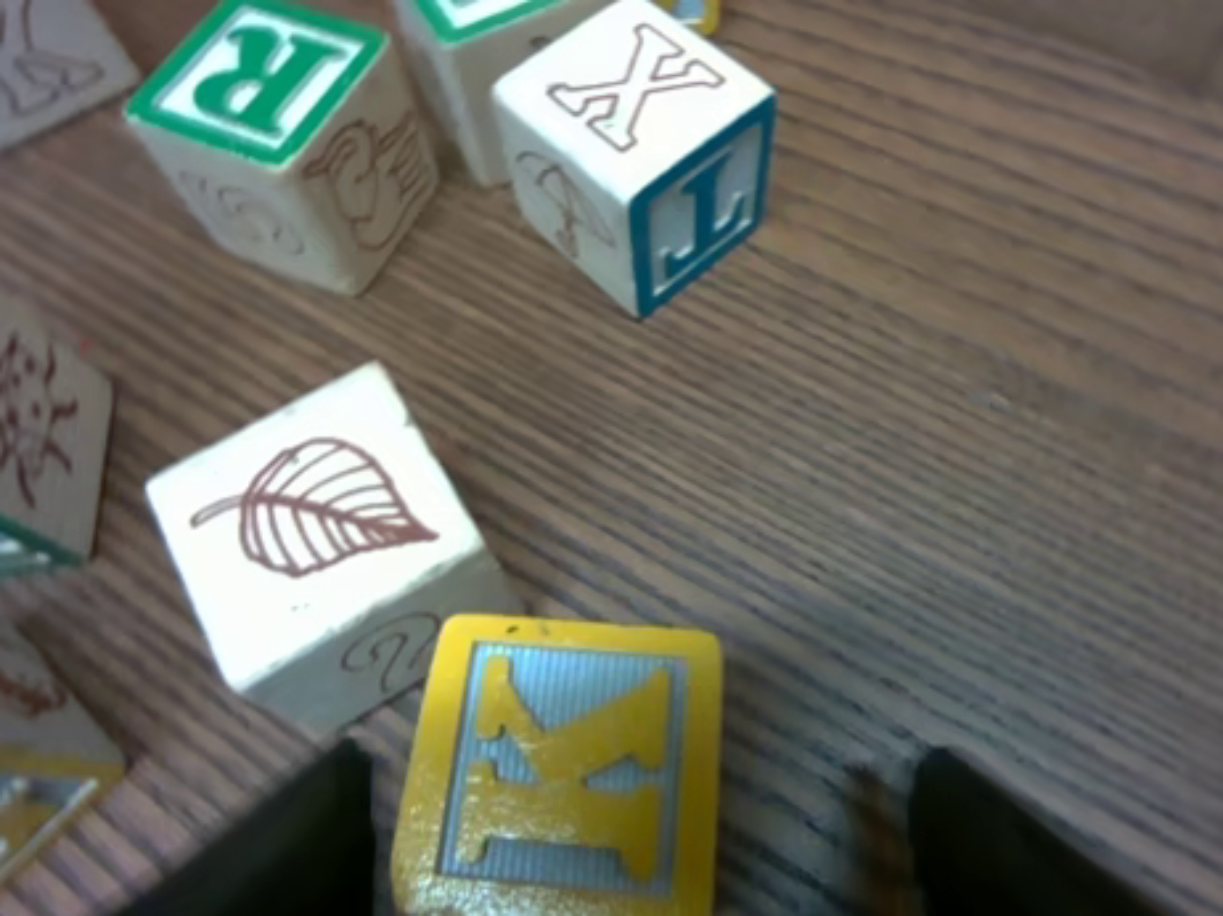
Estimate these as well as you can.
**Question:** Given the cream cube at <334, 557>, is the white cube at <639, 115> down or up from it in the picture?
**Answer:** up

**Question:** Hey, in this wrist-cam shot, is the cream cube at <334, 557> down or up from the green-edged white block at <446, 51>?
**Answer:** down

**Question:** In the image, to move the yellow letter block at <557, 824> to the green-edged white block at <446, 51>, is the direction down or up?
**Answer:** up

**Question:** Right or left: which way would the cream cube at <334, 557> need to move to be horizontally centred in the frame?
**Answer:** right

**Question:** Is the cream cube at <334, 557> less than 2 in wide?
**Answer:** Yes.

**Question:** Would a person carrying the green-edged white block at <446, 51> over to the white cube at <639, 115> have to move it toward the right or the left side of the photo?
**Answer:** right

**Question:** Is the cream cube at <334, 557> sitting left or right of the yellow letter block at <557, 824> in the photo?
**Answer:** left

